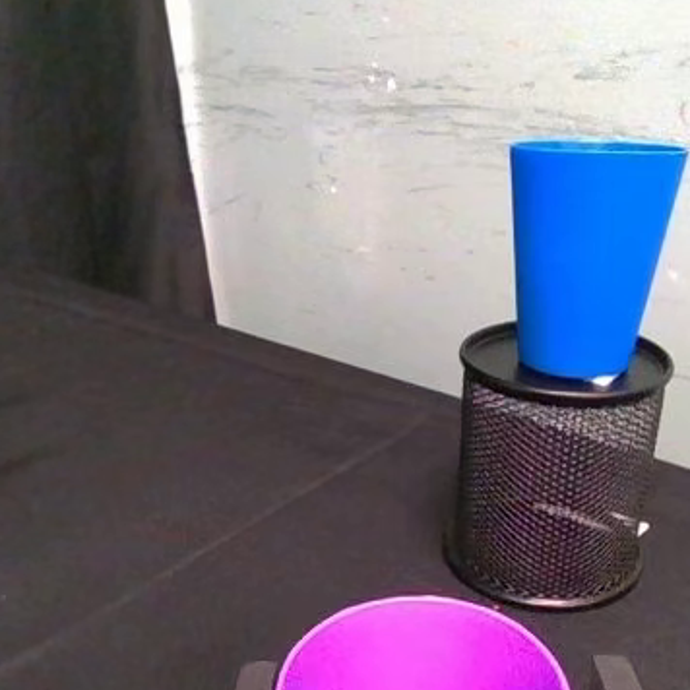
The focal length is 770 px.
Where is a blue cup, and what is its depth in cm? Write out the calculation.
Pixel: (594, 200)
Opposite edges: (516, 259), (658, 259)
Size in the image = 658 - 516 = 142 px
True size: about 5.0 cm
Depth = focal length * true size / size in the image = 770 * 5.0 / 142 = 27.1 cm
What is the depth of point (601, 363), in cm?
29.0
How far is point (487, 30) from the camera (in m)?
0.70
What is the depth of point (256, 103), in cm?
92.7
